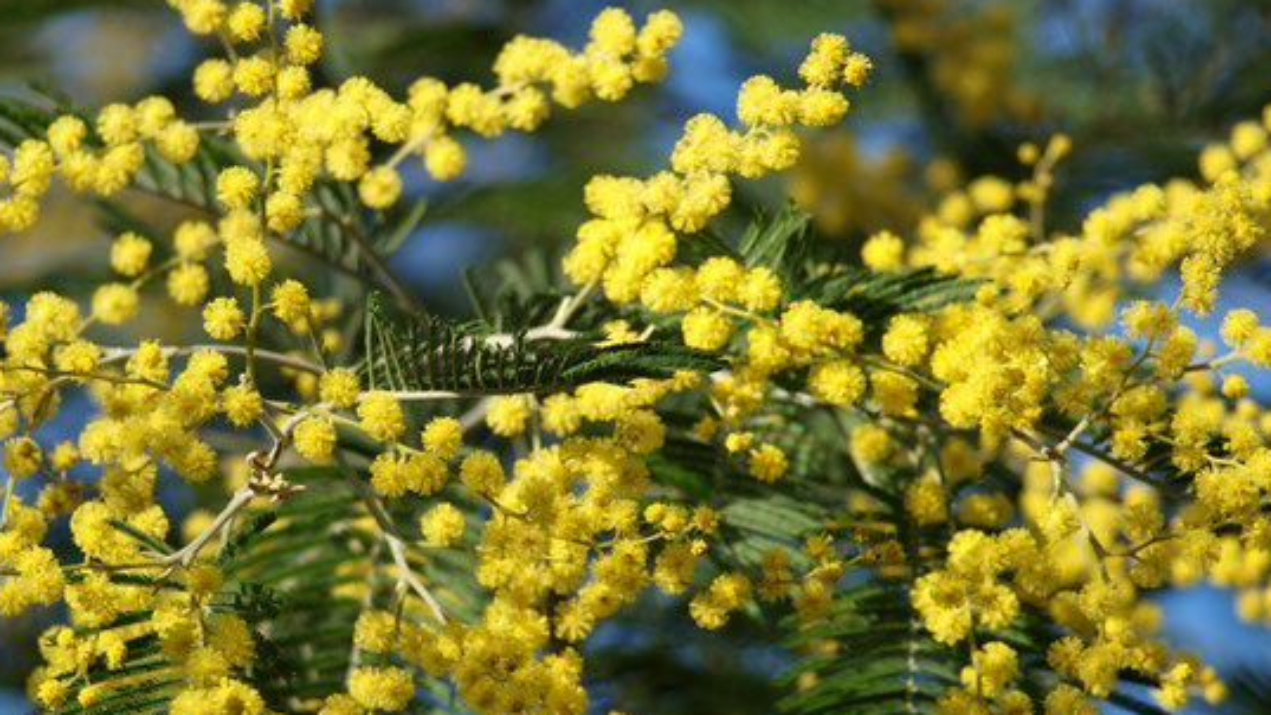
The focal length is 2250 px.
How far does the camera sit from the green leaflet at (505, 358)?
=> 29.9 centimetres.
